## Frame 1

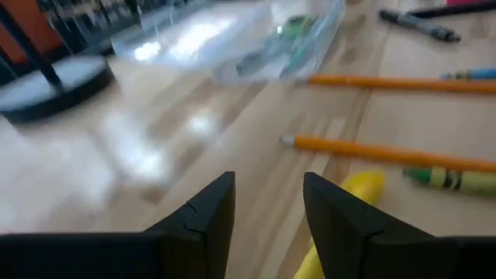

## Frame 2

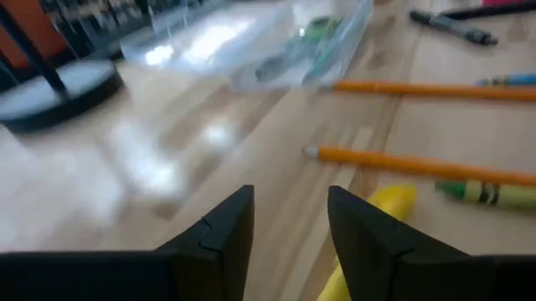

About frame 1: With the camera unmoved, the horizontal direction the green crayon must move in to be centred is left.
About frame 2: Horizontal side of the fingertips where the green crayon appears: right
